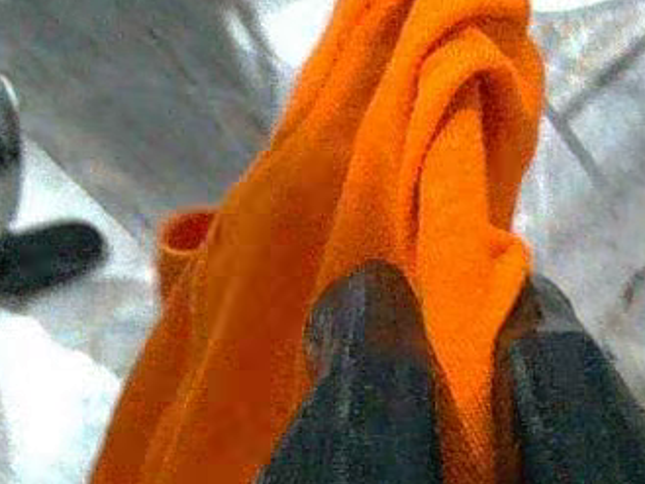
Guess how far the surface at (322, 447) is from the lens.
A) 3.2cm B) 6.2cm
B)

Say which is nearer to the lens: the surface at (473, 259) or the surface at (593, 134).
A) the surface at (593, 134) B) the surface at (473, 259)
B)

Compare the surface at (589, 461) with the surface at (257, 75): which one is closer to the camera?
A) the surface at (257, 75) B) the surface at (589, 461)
B)

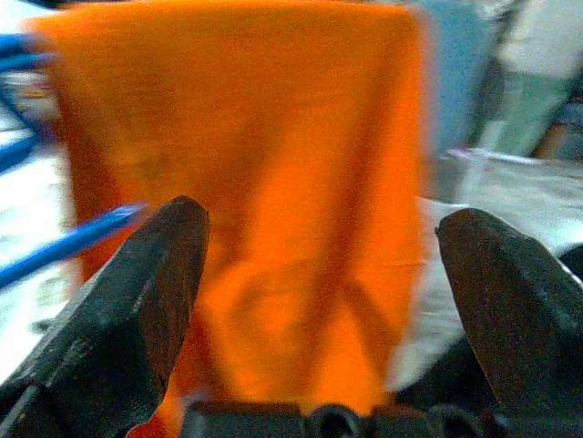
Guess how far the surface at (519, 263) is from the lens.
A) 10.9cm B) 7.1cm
B)

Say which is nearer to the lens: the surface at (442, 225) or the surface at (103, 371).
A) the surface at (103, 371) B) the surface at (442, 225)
A)

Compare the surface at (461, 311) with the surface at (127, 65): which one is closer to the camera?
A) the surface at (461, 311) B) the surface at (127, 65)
A)

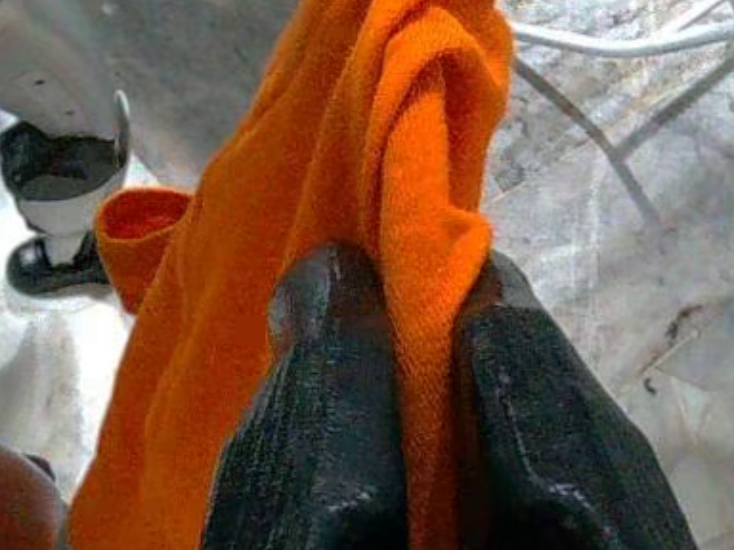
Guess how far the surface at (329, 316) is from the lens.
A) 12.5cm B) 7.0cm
B)

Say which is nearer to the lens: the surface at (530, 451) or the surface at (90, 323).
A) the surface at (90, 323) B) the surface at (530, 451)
B)

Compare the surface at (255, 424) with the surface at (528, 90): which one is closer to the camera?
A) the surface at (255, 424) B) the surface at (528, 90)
A)

